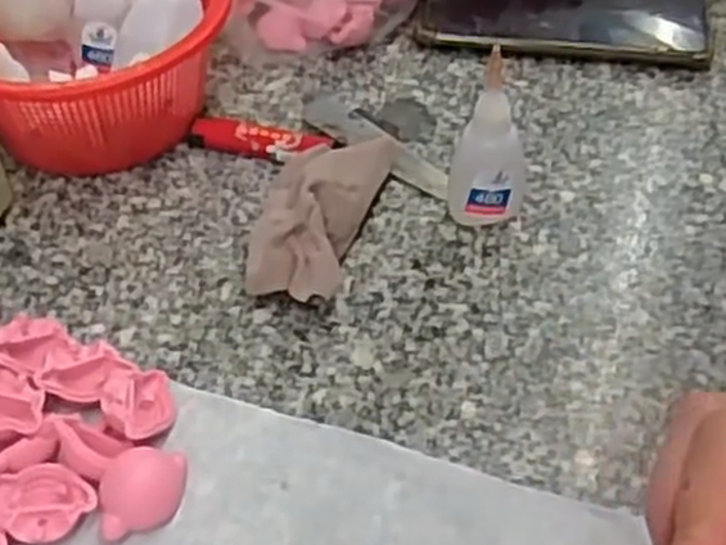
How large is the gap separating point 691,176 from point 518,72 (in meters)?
0.116

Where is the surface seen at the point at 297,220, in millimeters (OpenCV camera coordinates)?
(-28, -22, 422)

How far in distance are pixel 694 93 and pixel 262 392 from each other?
0.965 ft

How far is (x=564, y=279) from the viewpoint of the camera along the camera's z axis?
1.460 ft

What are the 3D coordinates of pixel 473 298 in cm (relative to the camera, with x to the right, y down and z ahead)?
(4.8, 1.2, 43.7)

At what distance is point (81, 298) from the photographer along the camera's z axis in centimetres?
44.2

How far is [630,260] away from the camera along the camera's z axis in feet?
1.483

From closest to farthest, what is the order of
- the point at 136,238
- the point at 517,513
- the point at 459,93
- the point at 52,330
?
the point at 517,513, the point at 52,330, the point at 136,238, the point at 459,93

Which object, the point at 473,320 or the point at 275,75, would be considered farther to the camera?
the point at 275,75

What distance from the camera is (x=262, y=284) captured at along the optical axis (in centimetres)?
42.6

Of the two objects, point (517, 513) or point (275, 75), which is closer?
point (517, 513)

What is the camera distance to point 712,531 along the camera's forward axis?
20.2 cm

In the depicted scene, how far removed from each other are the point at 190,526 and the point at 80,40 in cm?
27.4

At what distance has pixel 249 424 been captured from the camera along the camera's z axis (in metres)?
0.392

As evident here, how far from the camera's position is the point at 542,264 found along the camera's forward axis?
0.451 metres

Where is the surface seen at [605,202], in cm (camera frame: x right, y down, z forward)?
(11.7, -3.4, 47.8)

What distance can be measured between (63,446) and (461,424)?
0.496 ft

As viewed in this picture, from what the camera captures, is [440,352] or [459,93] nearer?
[440,352]

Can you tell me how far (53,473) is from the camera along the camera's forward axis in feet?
1.191

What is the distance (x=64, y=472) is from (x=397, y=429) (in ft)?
0.412

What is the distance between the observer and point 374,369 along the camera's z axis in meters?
0.412

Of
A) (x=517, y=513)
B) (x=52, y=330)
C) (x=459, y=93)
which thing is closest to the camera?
(x=517, y=513)

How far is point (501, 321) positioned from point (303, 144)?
5.51 inches
